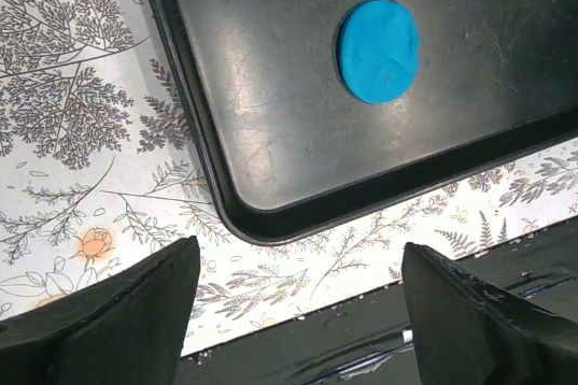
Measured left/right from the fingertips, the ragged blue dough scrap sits 5.0 cm to the right.
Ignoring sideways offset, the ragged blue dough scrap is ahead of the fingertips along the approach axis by 18.7 cm.
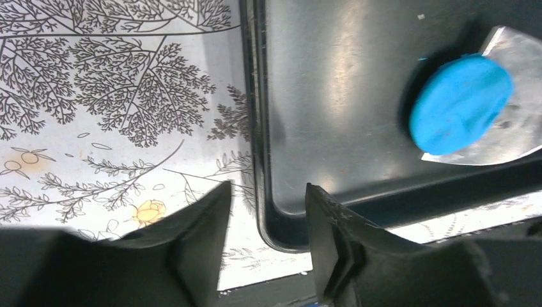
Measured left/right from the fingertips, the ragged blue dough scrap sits 12.3 cm to the right.
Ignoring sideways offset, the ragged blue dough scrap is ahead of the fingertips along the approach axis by 5.7 cm.
